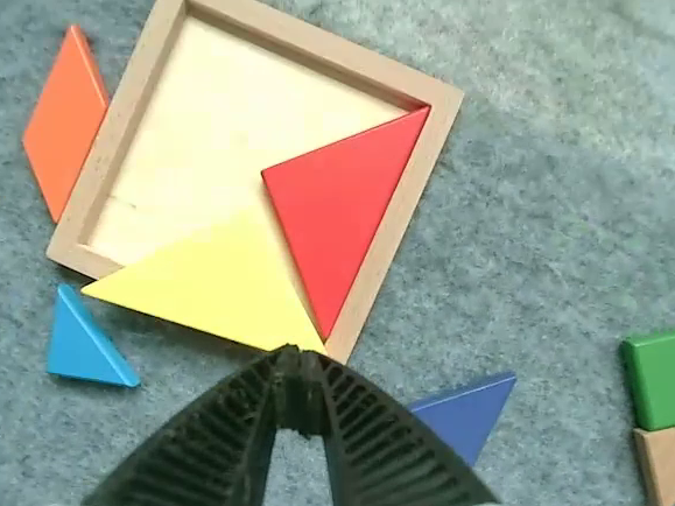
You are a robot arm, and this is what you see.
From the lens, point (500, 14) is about 207 millimeters away.
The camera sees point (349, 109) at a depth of 203 millimeters.
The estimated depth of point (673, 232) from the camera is 205 millimeters.
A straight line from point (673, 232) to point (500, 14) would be 108 millimeters long.
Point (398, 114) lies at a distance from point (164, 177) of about 93 millimeters.
